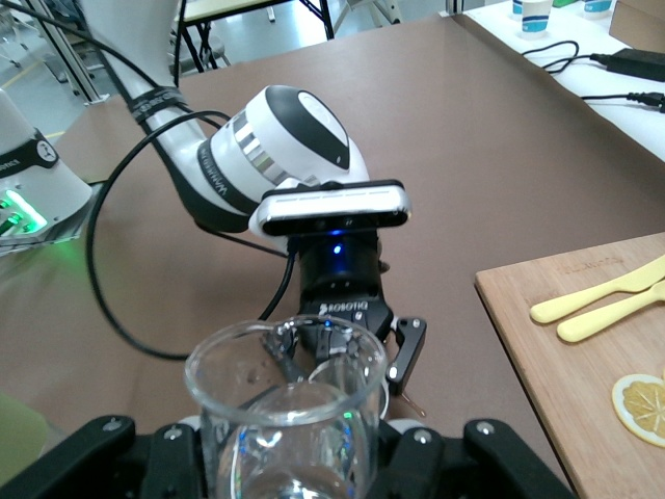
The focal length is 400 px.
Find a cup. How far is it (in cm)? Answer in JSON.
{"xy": [287, 392], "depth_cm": 14.1}
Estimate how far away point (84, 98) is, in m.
1.256
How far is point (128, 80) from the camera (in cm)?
35.6
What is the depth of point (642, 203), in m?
0.505
